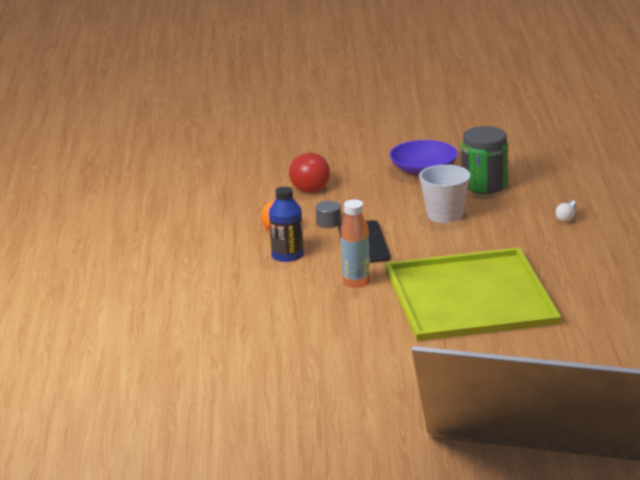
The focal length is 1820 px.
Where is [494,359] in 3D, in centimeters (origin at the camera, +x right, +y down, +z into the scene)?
(23.4, 16.0, 243.7)

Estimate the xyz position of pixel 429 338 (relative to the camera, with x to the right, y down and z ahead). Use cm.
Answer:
(17.3, 15.6, 287.4)

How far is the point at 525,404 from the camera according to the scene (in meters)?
2.50

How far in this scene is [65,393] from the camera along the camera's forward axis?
277.6 cm

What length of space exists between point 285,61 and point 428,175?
2.725 ft

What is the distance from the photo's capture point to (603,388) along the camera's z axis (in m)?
2.43

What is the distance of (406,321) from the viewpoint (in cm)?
293.3

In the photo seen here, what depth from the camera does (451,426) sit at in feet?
8.49

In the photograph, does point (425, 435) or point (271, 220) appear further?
point (271, 220)

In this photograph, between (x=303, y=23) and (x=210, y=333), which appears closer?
(x=210, y=333)

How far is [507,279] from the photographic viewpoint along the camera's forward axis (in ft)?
9.98

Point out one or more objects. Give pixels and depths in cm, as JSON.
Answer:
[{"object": "cylinder", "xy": [328, 214], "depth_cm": 323.7}, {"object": "bottle", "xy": [355, 246], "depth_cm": 300.9}]

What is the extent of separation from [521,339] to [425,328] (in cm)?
15.5

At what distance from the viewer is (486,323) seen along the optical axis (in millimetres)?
2888

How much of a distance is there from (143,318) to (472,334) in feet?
1.77

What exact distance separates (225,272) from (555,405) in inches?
31.88

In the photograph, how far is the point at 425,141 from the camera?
350.1cm
